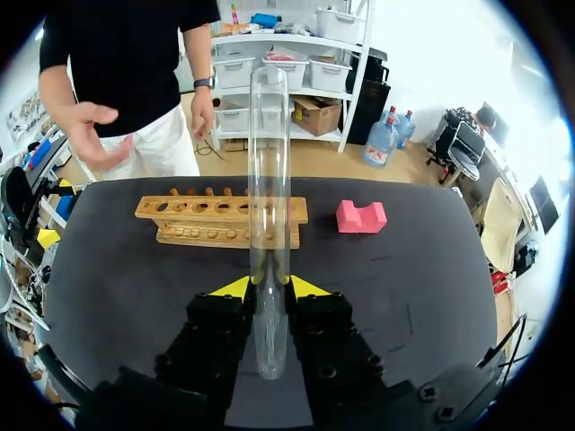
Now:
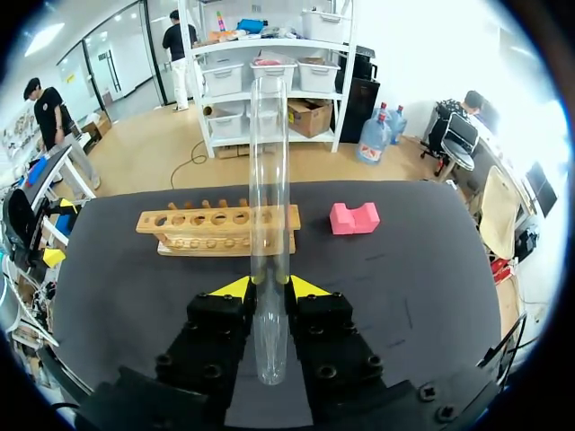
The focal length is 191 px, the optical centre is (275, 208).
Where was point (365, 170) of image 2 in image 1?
[370, 171]
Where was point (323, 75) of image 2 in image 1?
[335, 74]
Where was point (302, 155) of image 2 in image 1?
[308, 153]
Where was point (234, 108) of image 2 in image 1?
[243, 101]
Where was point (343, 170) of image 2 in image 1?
[348, 170]
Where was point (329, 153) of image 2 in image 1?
[335, 152]
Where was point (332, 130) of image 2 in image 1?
[340, 130]
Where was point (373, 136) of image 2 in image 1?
[380, 139]
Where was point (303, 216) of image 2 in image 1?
[310, 211]
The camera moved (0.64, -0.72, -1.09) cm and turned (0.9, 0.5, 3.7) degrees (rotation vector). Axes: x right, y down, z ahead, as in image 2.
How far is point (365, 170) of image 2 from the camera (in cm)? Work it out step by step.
Match in image 1: (370, 171)
Lens distortion: too large to triangulate
Estimated depth ≈ 154.5 cm
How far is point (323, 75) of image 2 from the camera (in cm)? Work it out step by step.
Match in image 1: (335, 74)
Lens distortion: too large to triangulate
Estimated depth ≈ 106.3 cm
